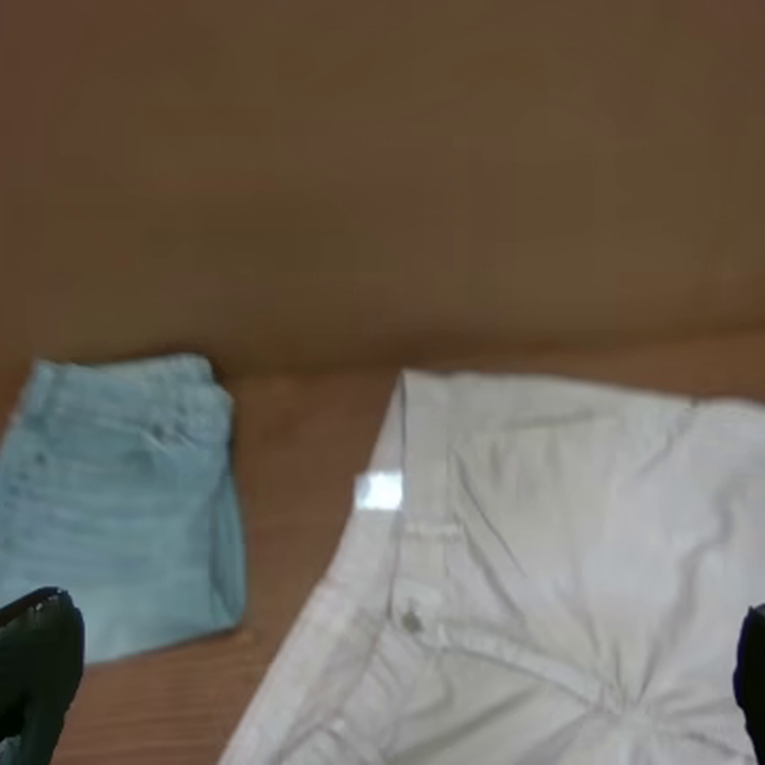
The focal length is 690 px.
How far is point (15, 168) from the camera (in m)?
0.444
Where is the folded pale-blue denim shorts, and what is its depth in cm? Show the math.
Location: (117, 498)
Opposite edges: (94, 365), (111, 660)
Size in pixels = √((111 − 94)² + (660 − 365)²) = 295 px
Actual size ≈ 26.0 cm
Distance from the camera = focal length × actual size / size in pixels = 690 × 26.0 / 295 = 60.8 cm
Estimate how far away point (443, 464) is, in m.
0.642
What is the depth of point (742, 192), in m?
0.526
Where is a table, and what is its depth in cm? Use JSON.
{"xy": [307, 479], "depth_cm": 64.1}
